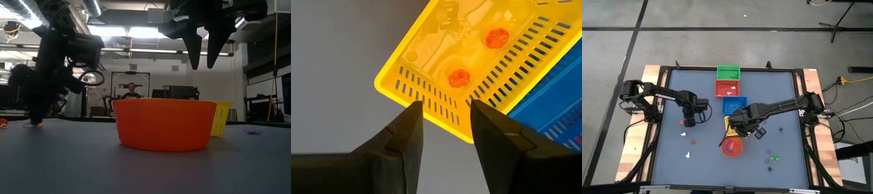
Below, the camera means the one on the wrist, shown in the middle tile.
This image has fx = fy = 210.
- Let me know the depth of the yellow basket near (523, 39). Answer in centimetres. Round it. Reply in plain English.
- In camera coordinates, the yellow basket near (523, 39) has a depth of 20 cm.
- Does the hand have to go higher or lower in its camera image to point at the yellow basket near (523, 39)? Reply in plain English.
- The gripper, to aim squarely at the yellow basket near (523, 39), must move in the image up.
- Side offset from my fingertips to the yellow basket near (523, 39)? Answer in centimetres. Round it. Reply in plain English.
- Centering the tool tip on the yellow basket near (523, 39) calls for a sideways translation of 9 cm right.
